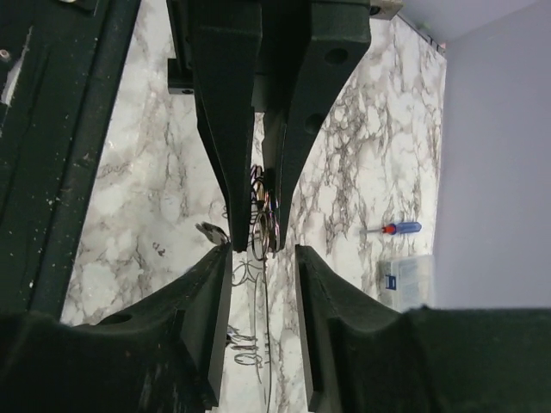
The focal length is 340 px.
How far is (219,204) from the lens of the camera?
0.477 metres

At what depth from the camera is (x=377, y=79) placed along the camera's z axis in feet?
2.268

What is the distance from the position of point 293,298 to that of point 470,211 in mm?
469

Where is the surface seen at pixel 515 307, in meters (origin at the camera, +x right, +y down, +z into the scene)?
(0.449, 0.187, 0.631)

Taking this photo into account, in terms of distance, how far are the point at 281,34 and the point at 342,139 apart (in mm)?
522

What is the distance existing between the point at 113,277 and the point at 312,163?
35.0cm

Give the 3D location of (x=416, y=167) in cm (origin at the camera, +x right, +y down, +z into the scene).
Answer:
(31.1, -9.4, 75.7)

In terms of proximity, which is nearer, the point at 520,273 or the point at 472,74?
the point at 520,273

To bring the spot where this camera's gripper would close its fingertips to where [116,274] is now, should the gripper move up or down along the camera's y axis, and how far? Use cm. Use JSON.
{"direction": "down", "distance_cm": 5.9}

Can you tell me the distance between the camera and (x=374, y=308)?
0.252 feet

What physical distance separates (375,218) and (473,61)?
1.618 ft

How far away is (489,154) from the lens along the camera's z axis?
0.734 m

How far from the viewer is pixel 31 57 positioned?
1.172 feet

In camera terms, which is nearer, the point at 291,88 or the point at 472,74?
the point at 291,88

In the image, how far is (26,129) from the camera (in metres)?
0.354

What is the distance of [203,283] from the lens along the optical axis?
96mm

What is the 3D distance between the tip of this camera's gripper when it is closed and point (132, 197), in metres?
0.315

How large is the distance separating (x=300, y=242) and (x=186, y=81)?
0.408m

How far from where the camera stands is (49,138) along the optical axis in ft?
1.203

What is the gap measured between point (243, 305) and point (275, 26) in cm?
43.2

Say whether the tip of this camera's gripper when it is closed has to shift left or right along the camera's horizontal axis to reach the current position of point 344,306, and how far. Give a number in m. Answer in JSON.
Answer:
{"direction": "right", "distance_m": 0.021}

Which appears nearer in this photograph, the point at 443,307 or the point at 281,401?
the point at 281,401

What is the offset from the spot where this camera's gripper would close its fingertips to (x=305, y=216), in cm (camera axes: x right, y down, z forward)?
(5.1, -0.7, 41.6)

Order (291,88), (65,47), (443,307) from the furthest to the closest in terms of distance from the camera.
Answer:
(443,307) > (65,47) > (291,88)

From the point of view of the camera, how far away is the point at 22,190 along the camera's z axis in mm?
350

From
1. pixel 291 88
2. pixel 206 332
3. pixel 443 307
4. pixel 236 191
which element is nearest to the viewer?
pixel 206 332

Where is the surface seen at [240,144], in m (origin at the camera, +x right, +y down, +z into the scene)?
(-0.015, -0.027, 0.139)
